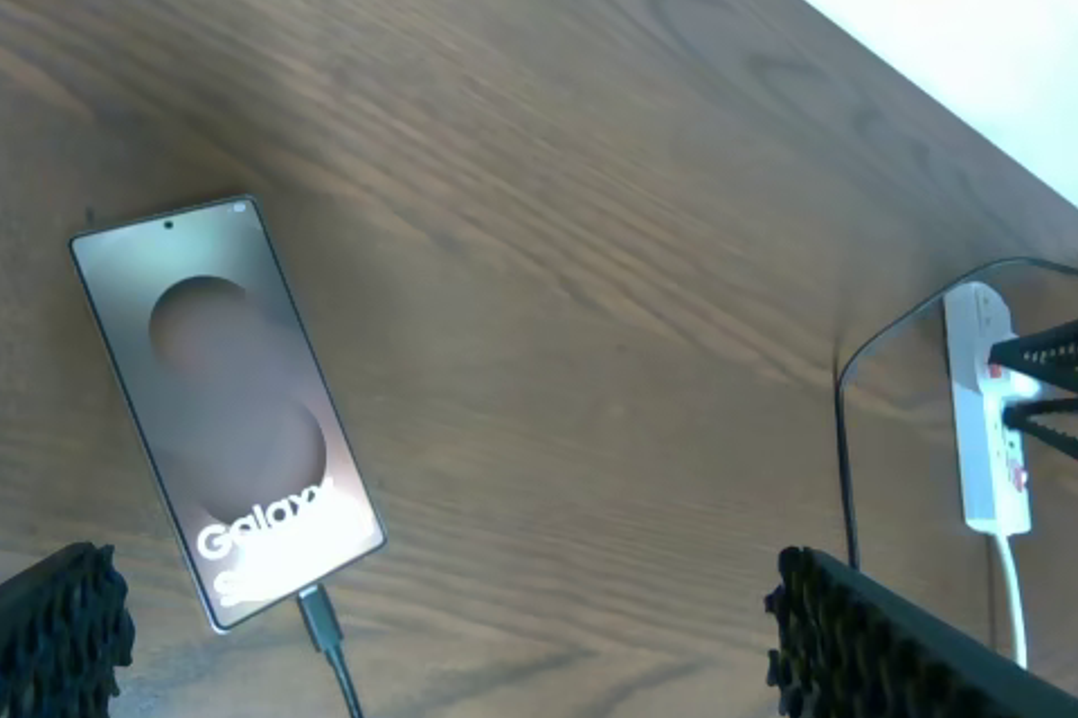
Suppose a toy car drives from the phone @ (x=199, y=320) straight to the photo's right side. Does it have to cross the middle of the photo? yes
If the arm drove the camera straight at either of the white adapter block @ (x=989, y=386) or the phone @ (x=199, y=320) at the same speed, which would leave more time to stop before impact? the white adapter block
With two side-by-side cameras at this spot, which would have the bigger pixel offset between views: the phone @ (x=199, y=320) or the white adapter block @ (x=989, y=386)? the phone
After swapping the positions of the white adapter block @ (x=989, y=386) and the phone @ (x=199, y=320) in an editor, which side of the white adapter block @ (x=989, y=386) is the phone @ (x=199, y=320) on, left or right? right
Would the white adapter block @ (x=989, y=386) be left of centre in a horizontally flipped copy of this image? yes
